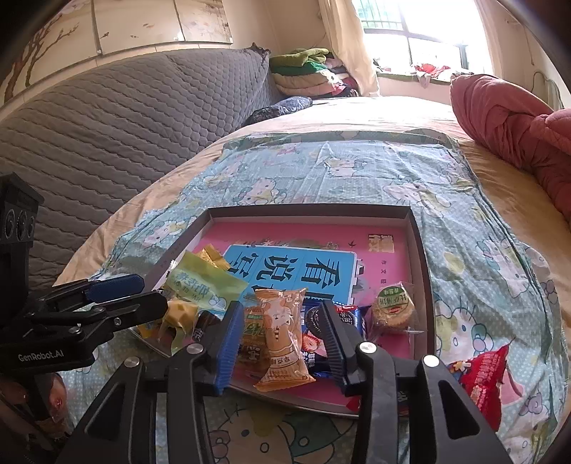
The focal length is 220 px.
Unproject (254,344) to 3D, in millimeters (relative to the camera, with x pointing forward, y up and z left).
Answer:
(148, -68, 20)

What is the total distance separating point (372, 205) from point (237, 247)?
183 mm

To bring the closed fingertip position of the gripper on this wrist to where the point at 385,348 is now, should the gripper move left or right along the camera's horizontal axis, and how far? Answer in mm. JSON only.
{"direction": "right", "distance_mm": 79}

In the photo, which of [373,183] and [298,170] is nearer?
[373,183]

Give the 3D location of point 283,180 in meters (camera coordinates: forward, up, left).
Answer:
(0.416, 0.137, -0.001)

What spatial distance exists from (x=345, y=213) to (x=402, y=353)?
18.0cm

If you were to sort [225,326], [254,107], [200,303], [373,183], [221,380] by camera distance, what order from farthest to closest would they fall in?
[254,107]
[373,183]
[200,303]
[225,326]
[221,380]

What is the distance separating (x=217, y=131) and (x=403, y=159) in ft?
2.837

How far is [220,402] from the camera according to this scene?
14.1cm

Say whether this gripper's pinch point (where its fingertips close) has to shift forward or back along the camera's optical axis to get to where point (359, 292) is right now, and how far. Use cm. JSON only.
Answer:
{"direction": "forward", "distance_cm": 6.7}

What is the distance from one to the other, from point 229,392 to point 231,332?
97 millimetres

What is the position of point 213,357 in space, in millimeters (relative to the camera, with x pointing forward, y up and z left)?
(73, -41, 26)

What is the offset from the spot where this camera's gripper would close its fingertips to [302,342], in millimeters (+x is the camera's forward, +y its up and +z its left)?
(15, -28, -13)

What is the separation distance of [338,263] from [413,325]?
0.359 ft

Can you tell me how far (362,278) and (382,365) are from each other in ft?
0.491

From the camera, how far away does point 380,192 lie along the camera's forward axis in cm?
31.7

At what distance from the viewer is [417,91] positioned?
167.4 cm

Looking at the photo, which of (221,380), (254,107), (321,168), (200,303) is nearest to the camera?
(221,380)

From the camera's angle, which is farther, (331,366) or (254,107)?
(254,107)

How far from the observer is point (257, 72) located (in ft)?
3.778

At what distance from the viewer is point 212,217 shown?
34.4 cm

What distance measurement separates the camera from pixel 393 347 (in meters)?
0.143

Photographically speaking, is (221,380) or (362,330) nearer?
(221,380)

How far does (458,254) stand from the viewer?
0.642 ft

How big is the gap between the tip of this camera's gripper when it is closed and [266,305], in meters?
0.023

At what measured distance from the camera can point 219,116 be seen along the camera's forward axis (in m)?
0.913

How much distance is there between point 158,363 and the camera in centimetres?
7.0
